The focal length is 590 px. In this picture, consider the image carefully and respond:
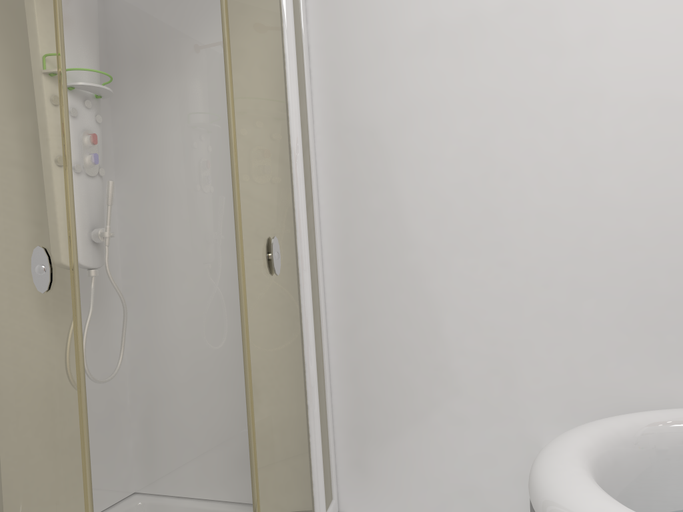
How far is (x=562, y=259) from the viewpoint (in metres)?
1.75

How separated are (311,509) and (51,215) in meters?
1.10

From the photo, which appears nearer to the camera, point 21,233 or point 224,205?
point 21,233

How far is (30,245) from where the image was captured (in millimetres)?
1370

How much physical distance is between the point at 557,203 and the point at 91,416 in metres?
1.75

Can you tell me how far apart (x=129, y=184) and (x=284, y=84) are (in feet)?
2.87

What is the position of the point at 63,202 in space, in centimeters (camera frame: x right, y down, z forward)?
(-65, -12, 138)

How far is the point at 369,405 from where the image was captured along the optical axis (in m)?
1.97

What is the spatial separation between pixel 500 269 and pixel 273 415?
81 centimetres

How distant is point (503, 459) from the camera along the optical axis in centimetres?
182

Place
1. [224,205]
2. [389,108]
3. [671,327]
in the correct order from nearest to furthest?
[671,327], [389,108], [224,205]

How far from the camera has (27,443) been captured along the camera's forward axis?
1.36 metres

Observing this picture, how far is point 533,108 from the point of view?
69.8 inches

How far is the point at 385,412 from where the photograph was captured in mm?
1955

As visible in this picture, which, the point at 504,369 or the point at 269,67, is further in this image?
the point at 504,369

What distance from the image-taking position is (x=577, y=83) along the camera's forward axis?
1.73m

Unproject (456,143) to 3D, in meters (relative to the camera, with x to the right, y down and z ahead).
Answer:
(0.36, -0.35, 1.86)

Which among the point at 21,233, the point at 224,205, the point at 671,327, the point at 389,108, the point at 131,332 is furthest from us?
the point at 131,332

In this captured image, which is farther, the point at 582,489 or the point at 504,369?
the point at 504,369

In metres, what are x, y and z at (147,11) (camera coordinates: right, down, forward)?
(-0.74, -0.93, 2.25)

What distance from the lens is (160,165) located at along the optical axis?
88.3 inches

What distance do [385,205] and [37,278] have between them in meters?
1.05

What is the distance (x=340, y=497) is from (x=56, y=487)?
966mm
